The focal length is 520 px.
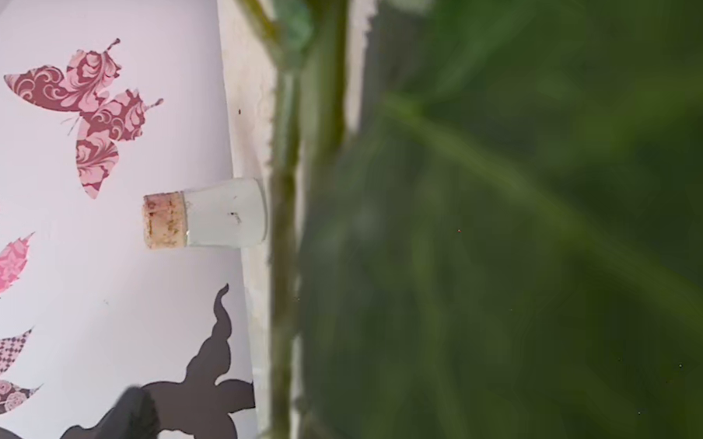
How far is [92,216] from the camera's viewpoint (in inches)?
23.44

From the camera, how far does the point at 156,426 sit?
100mm

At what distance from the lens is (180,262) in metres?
0.644

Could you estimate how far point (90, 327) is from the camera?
59.7 centimetres

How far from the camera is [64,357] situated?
58.4 centimetres

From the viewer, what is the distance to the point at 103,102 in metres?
0.599

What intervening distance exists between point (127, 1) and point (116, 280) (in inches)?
13.08

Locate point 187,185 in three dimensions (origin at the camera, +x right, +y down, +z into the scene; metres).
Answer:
(-0.211, -0.041, 0.647)

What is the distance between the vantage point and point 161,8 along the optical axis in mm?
628

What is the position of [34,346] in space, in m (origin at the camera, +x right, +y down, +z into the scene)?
(-0.361, 0.137, 0.570)

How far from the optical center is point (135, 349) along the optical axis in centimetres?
62.0

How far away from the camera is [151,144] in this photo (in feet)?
2.053

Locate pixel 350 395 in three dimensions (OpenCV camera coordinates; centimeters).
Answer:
(-0.2, 3.0, 10.9)
